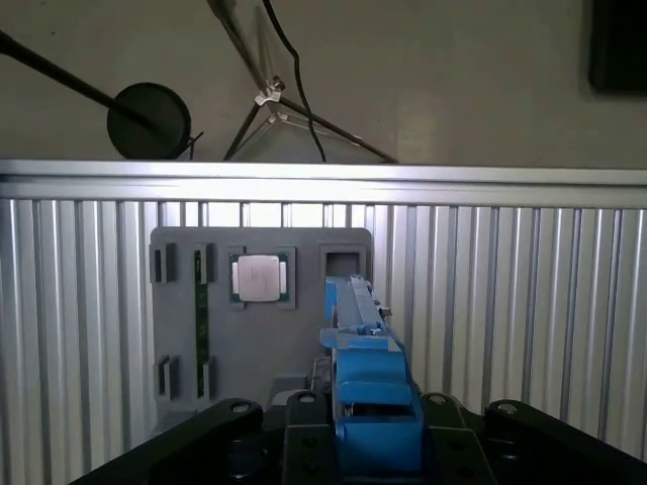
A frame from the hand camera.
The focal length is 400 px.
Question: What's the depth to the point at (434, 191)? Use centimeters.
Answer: Approx. 38.0 cm.

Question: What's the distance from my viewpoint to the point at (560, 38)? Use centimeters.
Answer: Approx. 116.2 cm.

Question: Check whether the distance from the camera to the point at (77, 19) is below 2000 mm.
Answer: Yes.

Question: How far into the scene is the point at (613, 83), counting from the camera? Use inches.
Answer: Approx. 44.0 in.

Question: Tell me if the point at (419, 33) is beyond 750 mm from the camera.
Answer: Yes.

